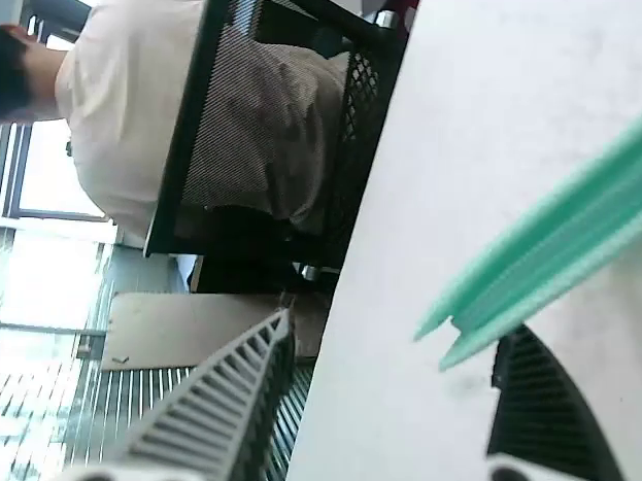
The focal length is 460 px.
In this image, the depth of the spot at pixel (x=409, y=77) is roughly 511mm.
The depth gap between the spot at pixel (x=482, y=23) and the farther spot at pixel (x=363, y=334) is 93mm.
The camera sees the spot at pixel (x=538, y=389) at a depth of 99mm.
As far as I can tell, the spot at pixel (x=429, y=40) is 489mm from the camera.
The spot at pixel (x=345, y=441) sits 503mm from the camera.
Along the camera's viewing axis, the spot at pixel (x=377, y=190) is 532mm out.
